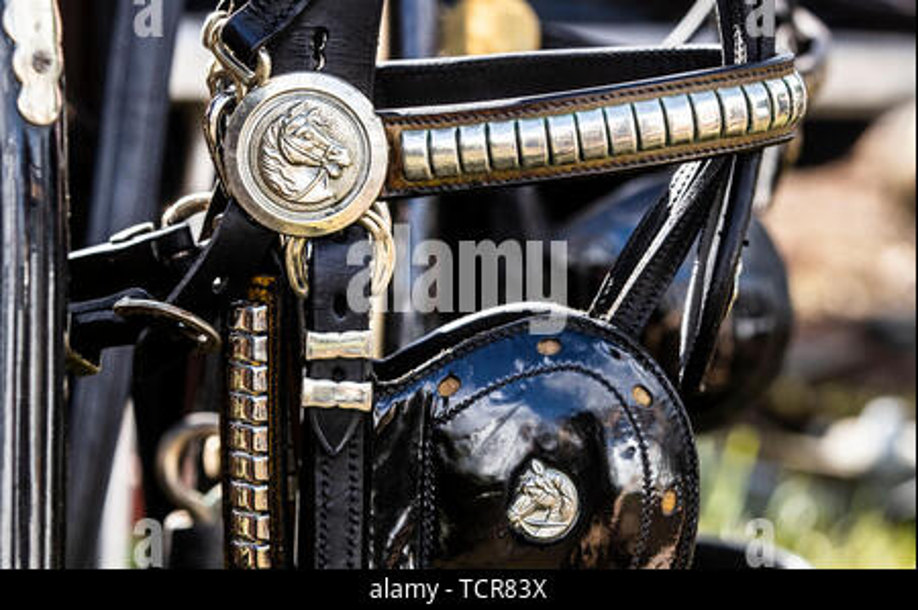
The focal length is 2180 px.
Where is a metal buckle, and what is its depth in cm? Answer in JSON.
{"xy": [231, 60], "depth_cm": 68.8}
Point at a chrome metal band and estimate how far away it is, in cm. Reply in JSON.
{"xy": [598, 133], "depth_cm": 70.6}
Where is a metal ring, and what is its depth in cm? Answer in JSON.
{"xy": [174, 464], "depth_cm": 96.6}
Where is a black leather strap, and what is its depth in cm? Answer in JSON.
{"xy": [657, 247], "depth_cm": 76.0}
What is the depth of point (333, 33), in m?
0.693
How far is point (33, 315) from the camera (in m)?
0.676
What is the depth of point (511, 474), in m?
0.717
